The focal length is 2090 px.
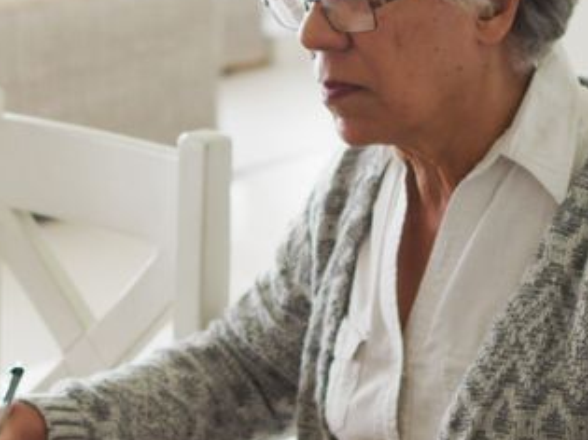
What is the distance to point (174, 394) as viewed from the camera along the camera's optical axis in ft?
5.80

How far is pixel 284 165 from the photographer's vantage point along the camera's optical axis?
598 centimetres

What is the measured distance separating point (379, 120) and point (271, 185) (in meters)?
4.12

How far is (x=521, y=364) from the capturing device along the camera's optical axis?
5.10ft

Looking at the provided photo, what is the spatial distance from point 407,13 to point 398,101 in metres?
0.07

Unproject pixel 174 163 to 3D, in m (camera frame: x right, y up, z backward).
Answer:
(-0.11, 0.05, -2.00)

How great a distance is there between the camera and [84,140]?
2.11m

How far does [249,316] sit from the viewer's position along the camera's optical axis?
1840 millimetres

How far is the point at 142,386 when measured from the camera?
175 centimetres

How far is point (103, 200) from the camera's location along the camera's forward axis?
82.6 inches

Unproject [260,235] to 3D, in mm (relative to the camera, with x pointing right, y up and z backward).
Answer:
(-83, -40, -5232)

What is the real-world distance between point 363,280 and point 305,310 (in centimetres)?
10

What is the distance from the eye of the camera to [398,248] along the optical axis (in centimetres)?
170

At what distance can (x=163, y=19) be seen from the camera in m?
5.71

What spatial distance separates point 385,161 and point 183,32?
406cm

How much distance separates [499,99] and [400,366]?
0.74 feet

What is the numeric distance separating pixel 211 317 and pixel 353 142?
41cm

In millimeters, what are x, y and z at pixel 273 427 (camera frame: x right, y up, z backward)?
(-18, -184, -1845)
